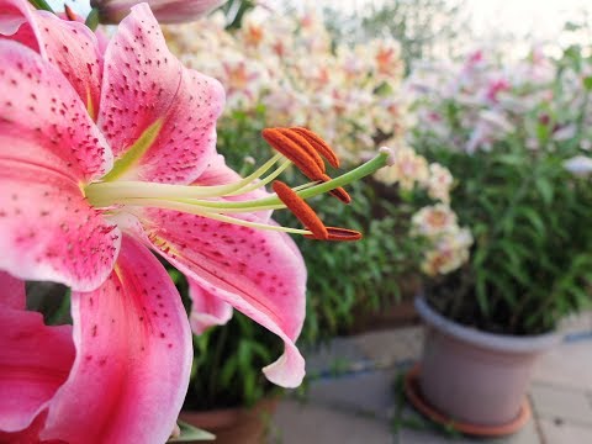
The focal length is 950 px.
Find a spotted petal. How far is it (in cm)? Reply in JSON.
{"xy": [241, 275], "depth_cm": 32.8}
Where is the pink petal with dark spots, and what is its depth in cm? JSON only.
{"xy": [157, 104], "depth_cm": 32.6}
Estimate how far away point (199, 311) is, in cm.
34.9
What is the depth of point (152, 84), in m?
0.322
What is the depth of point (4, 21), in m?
0.288
